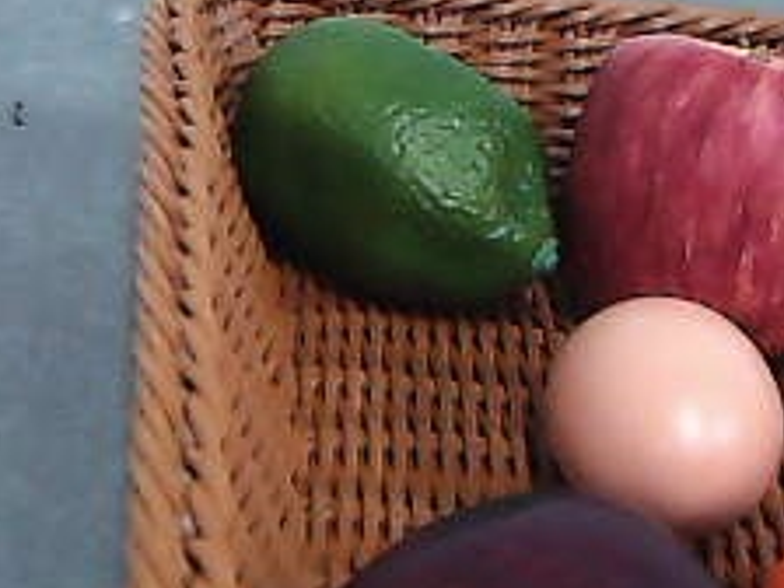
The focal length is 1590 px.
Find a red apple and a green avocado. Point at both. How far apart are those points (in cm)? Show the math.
Red apple: at (740, 180), depth ≈ 33.1 cm
Green avocado: at (397, 162), depth ≈ 34.7 cm
Gap in the image plane ≈ 7.0 cm
Depth gap = 34.7 - 33.1 = 1.6 cm
Straight-line distance = √(gap in the image plane² + depth gap²) = √(7.0² + 1.6²) = 7.2 cm
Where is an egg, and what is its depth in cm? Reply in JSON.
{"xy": [670, 411], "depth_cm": 28.7}
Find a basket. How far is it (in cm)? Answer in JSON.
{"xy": [232, 397], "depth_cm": 26.0}
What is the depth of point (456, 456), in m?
0.34
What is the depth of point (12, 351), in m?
0.36
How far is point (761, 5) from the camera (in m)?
0.61
